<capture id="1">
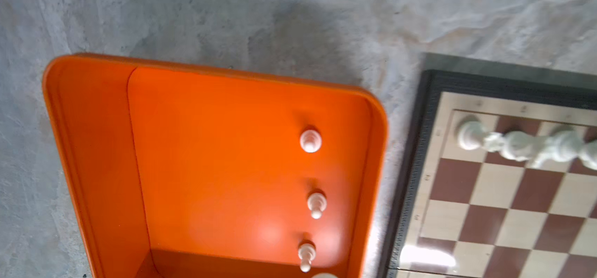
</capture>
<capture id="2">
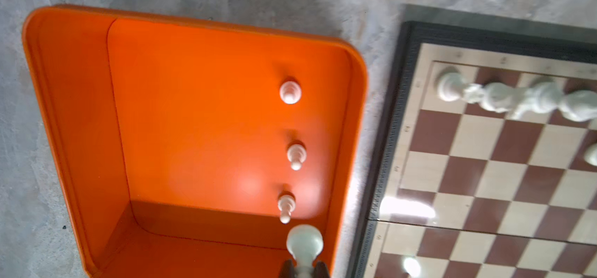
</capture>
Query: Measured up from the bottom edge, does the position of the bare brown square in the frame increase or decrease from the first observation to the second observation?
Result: Increase.
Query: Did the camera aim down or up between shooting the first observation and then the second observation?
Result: Down.
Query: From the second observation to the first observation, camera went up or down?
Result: Up.
